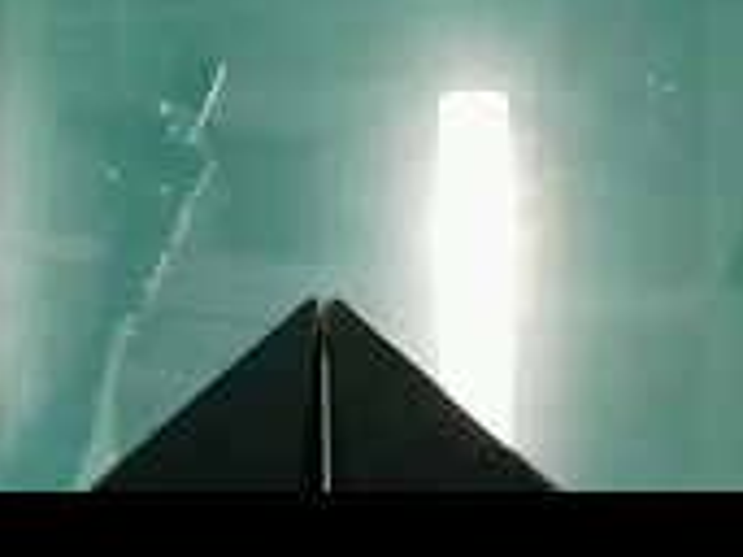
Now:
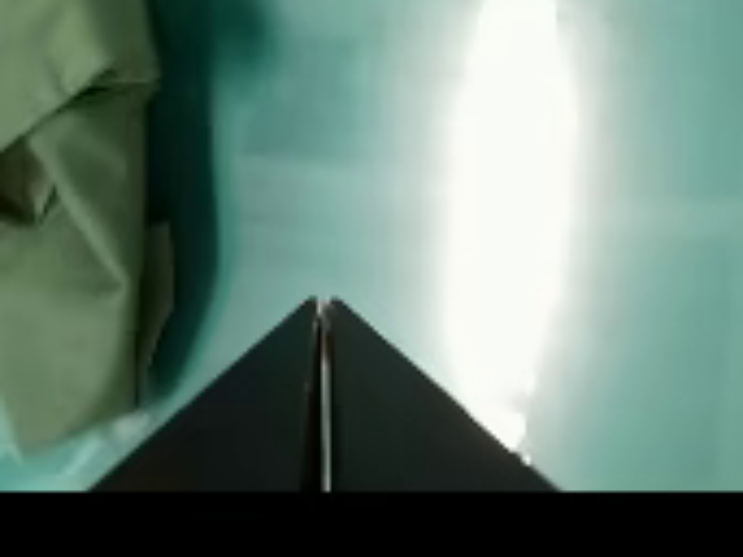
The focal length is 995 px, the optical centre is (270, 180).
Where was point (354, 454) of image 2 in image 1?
on the gripper
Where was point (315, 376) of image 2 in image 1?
on the gripper
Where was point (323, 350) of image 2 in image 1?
on the gripper
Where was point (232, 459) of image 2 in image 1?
on the gripper
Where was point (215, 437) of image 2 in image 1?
on the gripper
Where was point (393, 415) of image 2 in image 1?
on the gripper
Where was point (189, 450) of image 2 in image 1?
on the gripper
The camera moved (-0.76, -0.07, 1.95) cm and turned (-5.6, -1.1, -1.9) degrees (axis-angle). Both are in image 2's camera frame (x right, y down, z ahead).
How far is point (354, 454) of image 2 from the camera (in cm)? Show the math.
Match in image 1: it moves with the camera, so can't triangulate
Estimated depth ≈ 12.0 cm
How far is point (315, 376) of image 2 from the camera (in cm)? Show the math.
Match in image 1: it moves with the camera, so can't triangulate
Estimated depth ≈ 14.0 cm
